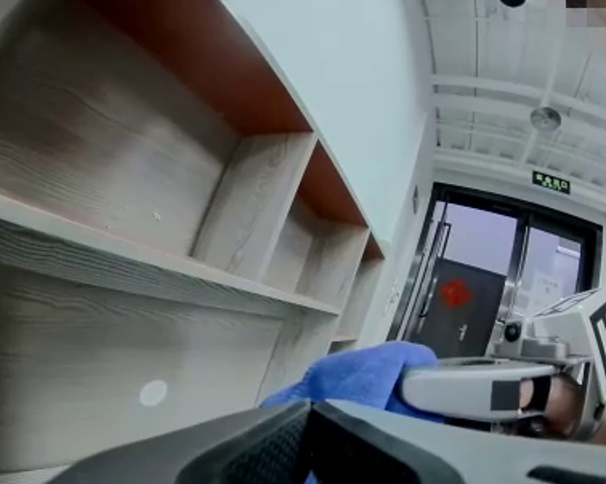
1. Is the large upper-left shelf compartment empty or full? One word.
Empty
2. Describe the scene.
A tilted, wide-angle view shows a light wood-grain shelving unit against a pale wall, with a blue cloth near its lower shelf. Dark-framed glass doors with a red decoration stand in the background beneath a green sign. Gripper parts are visible along the bottom, and white and grey equipment is on the right.
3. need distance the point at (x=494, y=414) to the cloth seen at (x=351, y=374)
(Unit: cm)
9.2
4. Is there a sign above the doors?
Yes, a green one.
